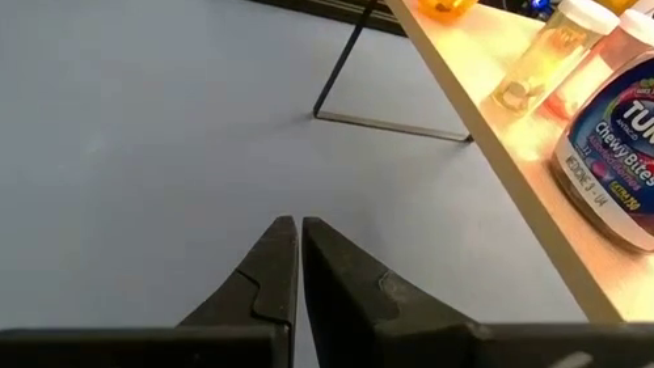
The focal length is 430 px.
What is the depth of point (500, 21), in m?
0.35
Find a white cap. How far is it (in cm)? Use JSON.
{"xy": [581, 8], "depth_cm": 20.1}
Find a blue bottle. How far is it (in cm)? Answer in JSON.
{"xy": [619, 161], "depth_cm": 17.7}
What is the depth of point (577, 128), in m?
0.20
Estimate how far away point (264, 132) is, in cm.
39.2
